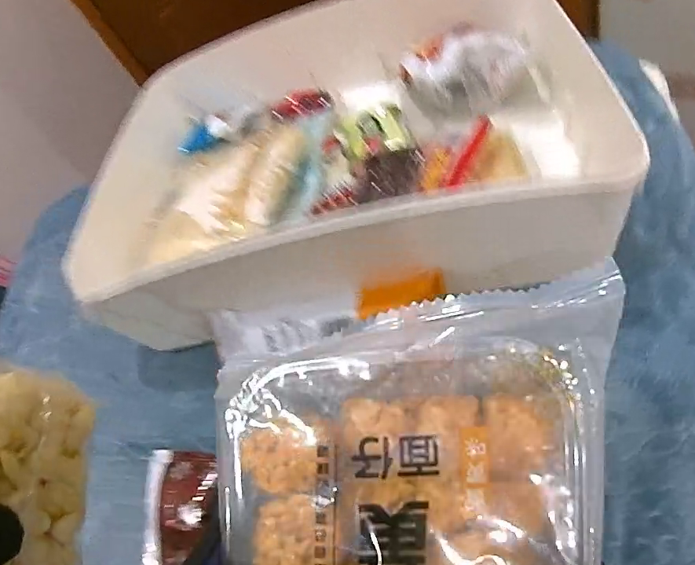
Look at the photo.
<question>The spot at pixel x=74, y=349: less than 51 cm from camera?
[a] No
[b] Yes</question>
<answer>[b] Yes</answer>
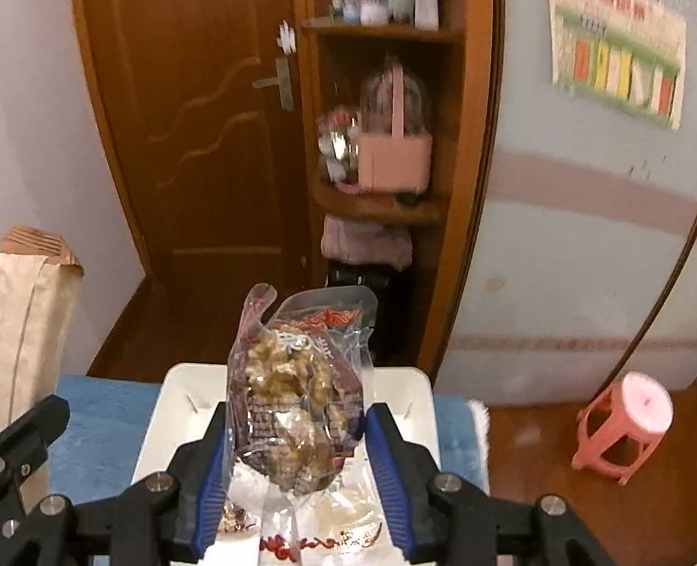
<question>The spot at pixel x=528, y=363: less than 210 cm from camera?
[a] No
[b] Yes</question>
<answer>[b] Yes</answer>
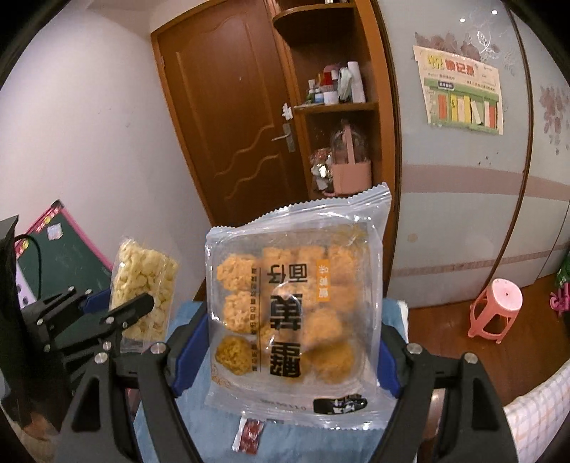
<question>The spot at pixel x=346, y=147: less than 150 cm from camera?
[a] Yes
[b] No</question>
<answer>[a] Yes</answer>
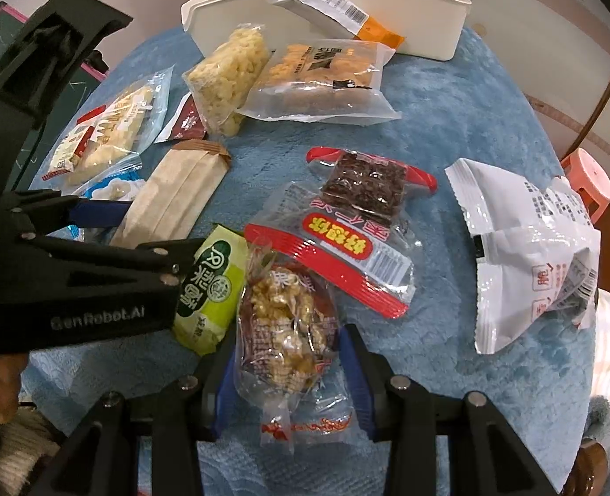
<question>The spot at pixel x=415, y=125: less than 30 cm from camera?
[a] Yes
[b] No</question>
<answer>[a] Yes</answer>
